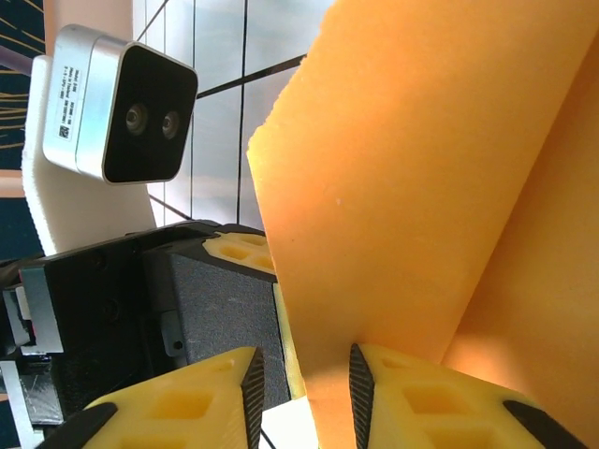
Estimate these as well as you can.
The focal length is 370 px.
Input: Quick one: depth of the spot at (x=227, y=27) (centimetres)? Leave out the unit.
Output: 23.2
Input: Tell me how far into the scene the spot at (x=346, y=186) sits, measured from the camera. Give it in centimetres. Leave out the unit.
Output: 7.8
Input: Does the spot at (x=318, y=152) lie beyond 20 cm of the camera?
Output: No
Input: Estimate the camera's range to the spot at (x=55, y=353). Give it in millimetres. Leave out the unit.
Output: 97
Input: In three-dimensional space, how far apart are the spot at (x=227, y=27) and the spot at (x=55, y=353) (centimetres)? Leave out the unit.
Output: 21.0
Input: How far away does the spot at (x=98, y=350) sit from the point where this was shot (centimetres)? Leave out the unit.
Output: 10.5
